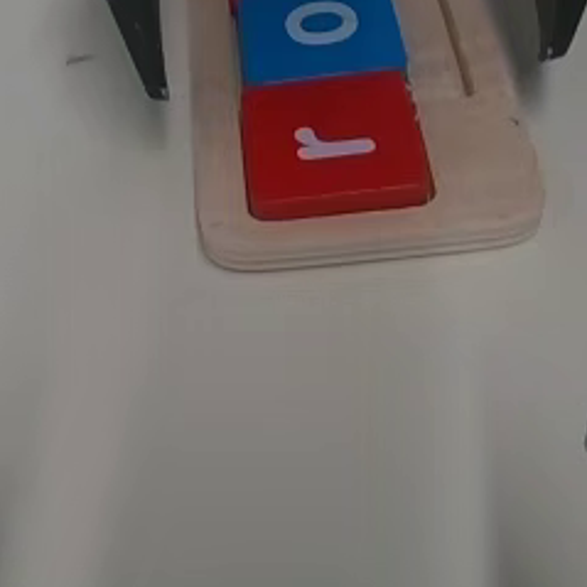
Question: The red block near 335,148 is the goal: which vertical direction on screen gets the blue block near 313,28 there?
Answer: down

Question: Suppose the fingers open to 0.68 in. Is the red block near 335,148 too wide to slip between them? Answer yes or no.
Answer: yes

